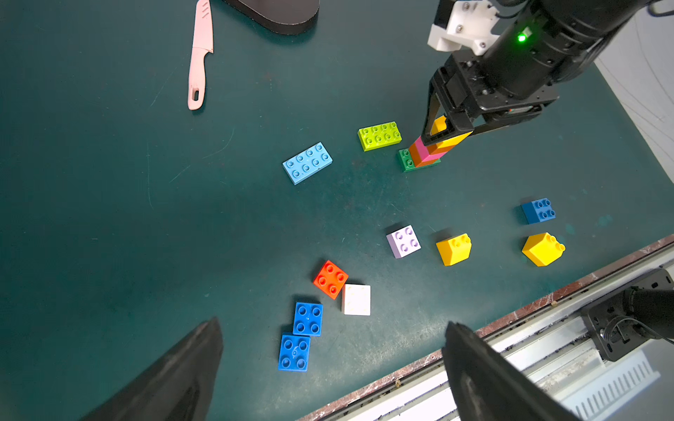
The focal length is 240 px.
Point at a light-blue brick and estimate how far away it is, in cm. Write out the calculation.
Location: (303, 165)
Opposite edges: (288, 174), (326, 151)
Apparent span = √((326 − 288)² + (174 − 151)²) = 44 px
Actual span ≈ 6.2 cm
Depth = focal length × actual span / apparent span = 240 × 6.2 / 44 = 33.8 cm
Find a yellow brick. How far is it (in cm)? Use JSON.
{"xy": [544, 249], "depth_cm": 33.3}
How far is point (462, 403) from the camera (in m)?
0.085
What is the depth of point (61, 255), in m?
0.256
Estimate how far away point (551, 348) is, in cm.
32.3
